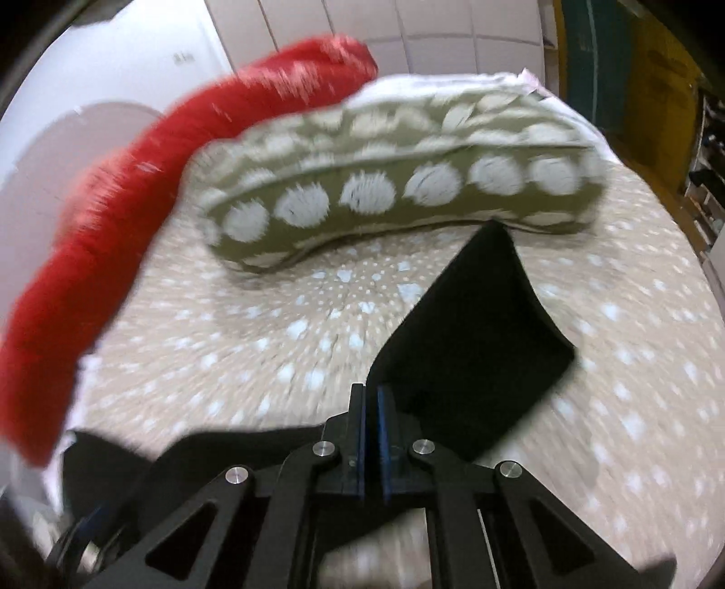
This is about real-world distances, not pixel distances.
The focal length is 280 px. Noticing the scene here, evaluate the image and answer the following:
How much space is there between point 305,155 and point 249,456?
22.7 centimetres

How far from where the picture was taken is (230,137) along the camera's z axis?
0.391 m

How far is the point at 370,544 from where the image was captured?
0.397ft

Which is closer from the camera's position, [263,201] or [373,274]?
[263,201]

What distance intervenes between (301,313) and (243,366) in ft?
0.213

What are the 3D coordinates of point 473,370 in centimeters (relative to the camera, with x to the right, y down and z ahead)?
(6.4, 2.8, 15.2)

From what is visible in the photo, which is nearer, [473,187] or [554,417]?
[554,417]

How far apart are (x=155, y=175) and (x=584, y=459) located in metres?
0.591

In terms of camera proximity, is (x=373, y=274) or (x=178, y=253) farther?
(x=178, y=253)

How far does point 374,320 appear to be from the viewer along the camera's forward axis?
205 millimetres

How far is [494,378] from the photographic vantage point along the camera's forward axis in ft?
0.493

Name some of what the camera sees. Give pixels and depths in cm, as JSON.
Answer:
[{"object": "pants", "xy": [476, 335], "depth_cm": 15.8}]

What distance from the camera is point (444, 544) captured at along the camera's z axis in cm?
4.3

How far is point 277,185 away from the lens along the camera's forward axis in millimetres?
188

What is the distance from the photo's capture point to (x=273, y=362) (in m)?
0.205

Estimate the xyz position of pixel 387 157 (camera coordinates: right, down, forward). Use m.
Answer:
(0.017, -0.119, 0.177)

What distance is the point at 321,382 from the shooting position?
0.187 meters

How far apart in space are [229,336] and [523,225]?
27.8cm
